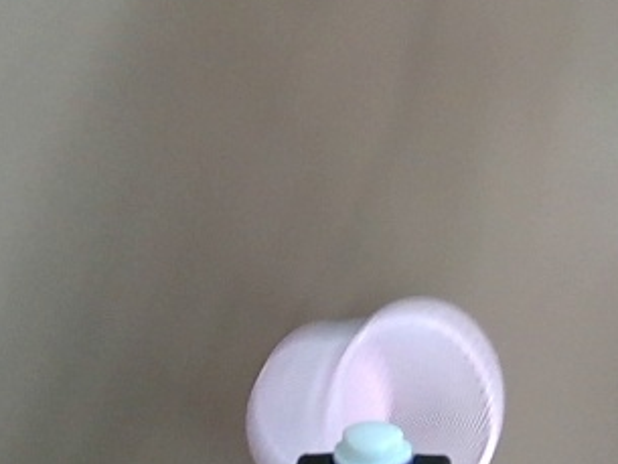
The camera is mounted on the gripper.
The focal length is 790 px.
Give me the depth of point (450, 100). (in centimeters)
52
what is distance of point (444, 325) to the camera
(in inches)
15
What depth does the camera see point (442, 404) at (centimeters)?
41
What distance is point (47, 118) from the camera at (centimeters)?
40
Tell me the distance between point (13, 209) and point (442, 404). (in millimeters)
232
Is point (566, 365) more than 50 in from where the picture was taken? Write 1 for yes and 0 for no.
0
